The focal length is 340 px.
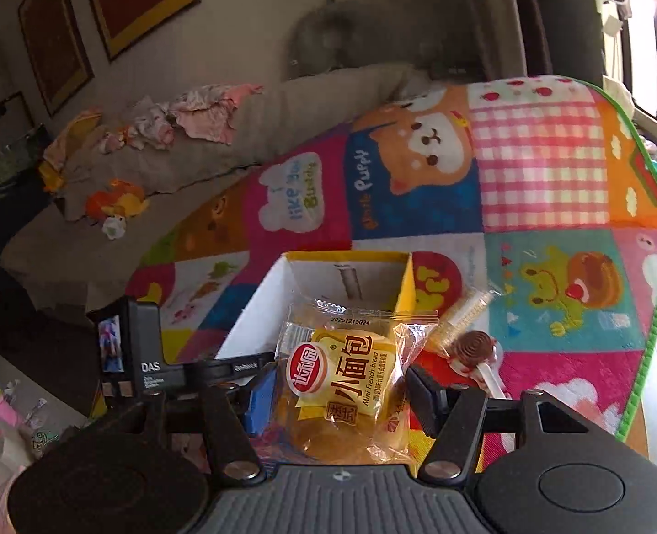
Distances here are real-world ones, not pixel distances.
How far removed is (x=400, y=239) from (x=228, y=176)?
98.5 centimetres

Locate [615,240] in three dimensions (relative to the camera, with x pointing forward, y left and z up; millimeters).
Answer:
(345, -392, 45)

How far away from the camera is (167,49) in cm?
124.4

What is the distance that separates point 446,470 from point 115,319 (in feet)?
0.843

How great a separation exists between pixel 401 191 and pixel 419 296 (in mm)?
160

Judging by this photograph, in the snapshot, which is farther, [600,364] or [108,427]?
[600,364]

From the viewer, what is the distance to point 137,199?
53.70 inches

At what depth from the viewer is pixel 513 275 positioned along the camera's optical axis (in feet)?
1.269

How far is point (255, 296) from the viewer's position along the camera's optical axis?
0.372 m

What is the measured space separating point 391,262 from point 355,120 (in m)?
0.324

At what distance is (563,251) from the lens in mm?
375

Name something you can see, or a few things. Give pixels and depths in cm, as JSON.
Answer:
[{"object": "box", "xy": [264, 310], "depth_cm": 38.6}, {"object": "plush toy", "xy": [118, 203], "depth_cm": 126.8}, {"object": "spiral lollipop", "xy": [475, 347], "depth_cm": 31.7}, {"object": "beige couch", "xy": [292, 118], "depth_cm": 110.0}]

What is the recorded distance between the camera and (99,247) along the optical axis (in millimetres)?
1214

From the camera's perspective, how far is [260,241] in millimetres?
594

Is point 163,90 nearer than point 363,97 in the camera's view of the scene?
No

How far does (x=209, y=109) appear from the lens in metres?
1.164

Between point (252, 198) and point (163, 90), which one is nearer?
point (252, 198)

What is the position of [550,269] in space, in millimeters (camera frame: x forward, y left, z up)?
(370, -282, 1)
